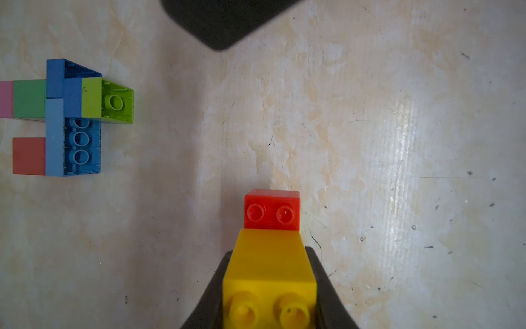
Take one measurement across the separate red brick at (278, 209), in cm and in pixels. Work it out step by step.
True size ≈ 3.0 cm
Opposite edges: (244, 208), (300, 210)
Size in the image = sqrt((300 - 244)^2 + (210 - 208)^2) = 56 px
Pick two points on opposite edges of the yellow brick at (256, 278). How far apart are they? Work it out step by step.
True size ≈ 3.2 cm
Opposite edges: (223, 278), (314, 278)
Size in the image = 314 - 223 = 91 px
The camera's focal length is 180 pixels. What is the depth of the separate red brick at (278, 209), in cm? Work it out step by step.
Depth = focal length * true size / size in the image = 180 * 3.0 / 56 = 9.6 cm
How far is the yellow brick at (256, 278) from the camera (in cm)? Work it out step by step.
Depth = focal length * true size / size in the image = 180 * 3.2 / 91 = 6.3 cm
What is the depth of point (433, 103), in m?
0.136
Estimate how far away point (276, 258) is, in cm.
7.5
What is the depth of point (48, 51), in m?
0.194
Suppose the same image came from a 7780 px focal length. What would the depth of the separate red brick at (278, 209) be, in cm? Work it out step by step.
Depth = focal length * true size / size in the image = 7780 * 3.0 / 56 = 416.8 cm
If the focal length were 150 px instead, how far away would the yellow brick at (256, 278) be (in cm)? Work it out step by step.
Depth = focal length * true size / size in the image = 150 * 3.2 / 91 = 5.3 cm
